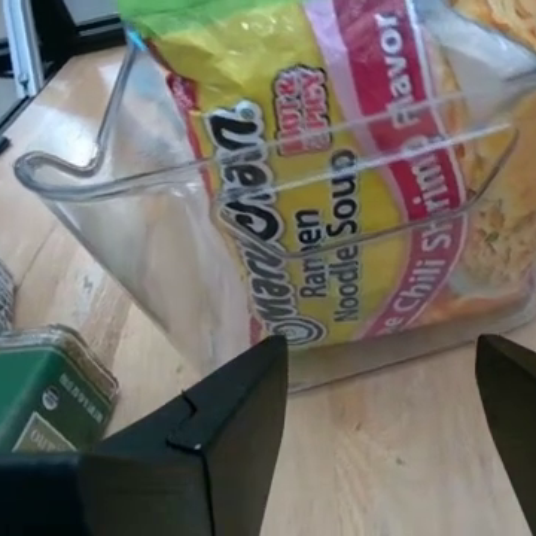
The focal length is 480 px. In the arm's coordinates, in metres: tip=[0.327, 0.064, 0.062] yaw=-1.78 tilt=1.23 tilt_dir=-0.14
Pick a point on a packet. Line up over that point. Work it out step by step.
Packet: pixel (288, 69)
Going straight down, the gripper lands at: (409, 484)
Gap right in the picture: about -0.008 m
Gap up in the picture: about 0.027 m
Picture right, in the arm's axes = (cos(yaw), sin(yaw)) = (cos(-1.78), sin(-1.78)) = (-0.208, -0.978)
Picture up, in the arm's axes = (-sin(yaw), cos(yaw)) = (0.978, -0.208)
Move = gap right * picture right + gap up * picture up = -0.008 * (-0.208, -0.978) + 0.027 * (0.978, -0.208) = (0.028, 0.002) m
Goal = tip + move = (0.327, 0.064) + (0.028, 0.002) = (0.355, 0.066) m
Length of the move = sqrt(0.028^2 + 0.002^2) = 0.028 m
Lined up before moving (within 0.02 m)? 0.028 >= 0.02, so no
